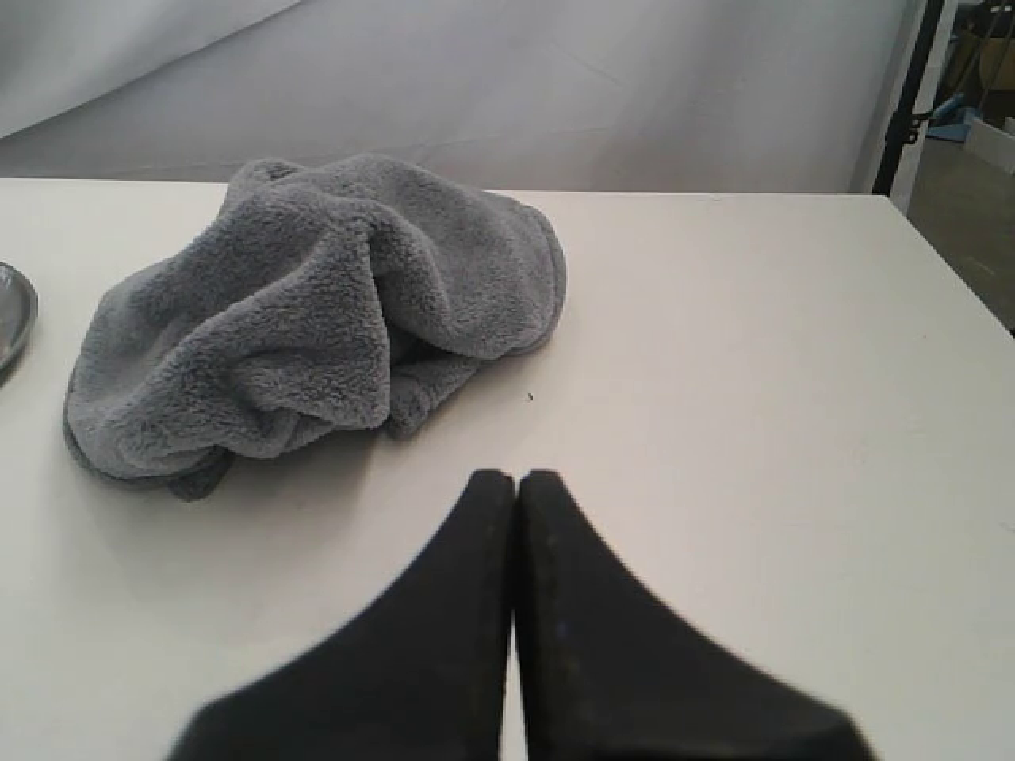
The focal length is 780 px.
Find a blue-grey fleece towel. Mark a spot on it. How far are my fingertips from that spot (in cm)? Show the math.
Where the fingertips would meet: at (516, 568), depth ≈ 12.0 cm
Blue-grey fleece towel: at (317, 311), depth ≈ 32.4 cm
Ahead = object depth - fingertip depth = 32.4 - 12.0 = 20.4 cm
Right of the fingertips ≈ -8.0 cm
Down from the fingertips ≈ -4.9 cm
Total distance = sqrt(ahead^2 + right^2 + down^2) = sqrt(20.4^2 + (-8.0)^2 + (-4.9)^2) = 22.5 cm
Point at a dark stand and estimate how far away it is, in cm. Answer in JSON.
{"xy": [912, 95], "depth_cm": 108.8}
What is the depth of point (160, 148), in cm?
118.5
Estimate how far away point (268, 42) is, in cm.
110.1
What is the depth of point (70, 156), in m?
1.191
